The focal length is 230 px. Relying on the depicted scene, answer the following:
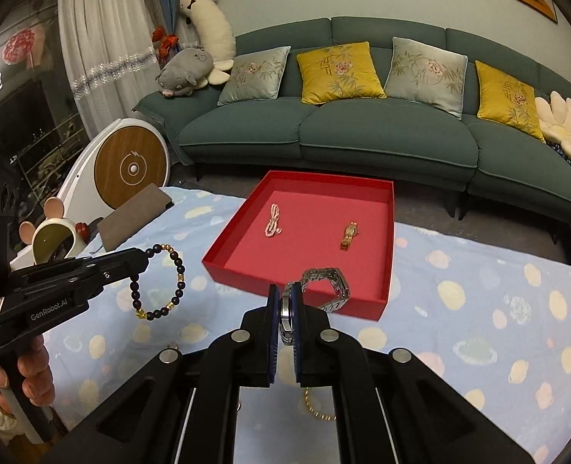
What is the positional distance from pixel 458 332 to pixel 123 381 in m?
0.452

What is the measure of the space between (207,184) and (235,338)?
1.413m

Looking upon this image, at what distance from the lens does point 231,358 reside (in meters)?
0.068

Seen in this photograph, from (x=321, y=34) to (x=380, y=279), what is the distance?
147.2 cm

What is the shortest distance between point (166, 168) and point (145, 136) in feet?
0.756

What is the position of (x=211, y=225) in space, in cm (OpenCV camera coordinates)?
(-14.0, -1.3, 43.2)

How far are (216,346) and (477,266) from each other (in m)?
0.379

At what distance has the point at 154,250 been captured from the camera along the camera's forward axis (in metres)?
0.169

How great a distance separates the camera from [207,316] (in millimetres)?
296

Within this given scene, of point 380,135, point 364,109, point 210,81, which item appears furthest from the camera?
point 210,81

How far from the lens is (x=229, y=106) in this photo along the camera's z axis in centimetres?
114.7

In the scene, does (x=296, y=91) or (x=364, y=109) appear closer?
(x=364, y=109)

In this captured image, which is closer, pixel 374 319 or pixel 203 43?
pixel 374 319

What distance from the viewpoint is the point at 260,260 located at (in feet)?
1.169

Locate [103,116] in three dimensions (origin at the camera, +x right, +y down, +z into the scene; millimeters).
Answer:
(-1113, -700, 975)

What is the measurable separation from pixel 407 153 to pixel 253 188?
0.807m

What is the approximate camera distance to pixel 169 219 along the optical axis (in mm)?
474

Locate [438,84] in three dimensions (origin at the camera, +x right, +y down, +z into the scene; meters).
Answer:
(0.717, -0.688, 0.758)

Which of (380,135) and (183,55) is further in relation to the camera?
(183,55)

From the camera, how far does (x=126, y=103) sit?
1.115 meters

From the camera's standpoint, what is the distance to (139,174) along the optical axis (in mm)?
1018

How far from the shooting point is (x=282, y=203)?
0.449 meters

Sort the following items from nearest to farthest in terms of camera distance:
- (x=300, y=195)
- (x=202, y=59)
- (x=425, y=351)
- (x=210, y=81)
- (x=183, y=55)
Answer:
(x=425, y=351)
(x=300, y=195)
(x=183, y=55)
(x=202, y=59)
(x=210, y=81)
